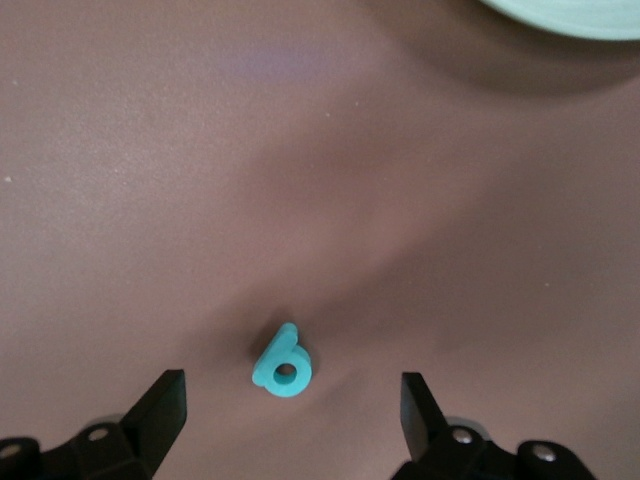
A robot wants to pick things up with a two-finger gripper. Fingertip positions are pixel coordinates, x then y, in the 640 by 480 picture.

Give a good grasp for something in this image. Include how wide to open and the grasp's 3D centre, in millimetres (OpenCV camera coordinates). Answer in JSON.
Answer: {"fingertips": [[245, 335], [330, 385]], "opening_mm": 48, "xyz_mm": [-16, 56, 182]}

